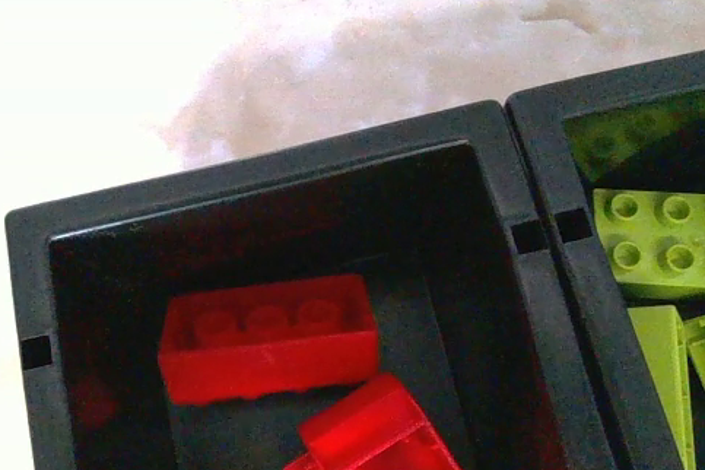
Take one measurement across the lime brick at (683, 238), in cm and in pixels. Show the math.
Actual size ≈ 3.3 cm
Opposite edges: (683, 193), (683, 297)
Size in pixels = 297 − 193 = 104 px
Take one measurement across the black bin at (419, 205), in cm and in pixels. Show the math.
Actual size ≈ 11.8 cm
Opposite edges: (32, 442), (582, 365)
Size in pixels = √((582 − 32)² + (442 − 365)²) = 555 px
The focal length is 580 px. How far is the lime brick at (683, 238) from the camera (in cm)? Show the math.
Depth = focal length × actual size ÷ size in pixels = 580 × 3.3 ÷ 104 = 18.4 cm
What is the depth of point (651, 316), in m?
0.16
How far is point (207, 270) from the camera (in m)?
0.18
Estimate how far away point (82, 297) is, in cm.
14.3
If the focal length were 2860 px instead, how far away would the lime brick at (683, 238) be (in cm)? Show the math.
Depth = focal length × actual size ÷ size in pixels = 2860 × 3.3 ÷ 104 = 90.8 cm
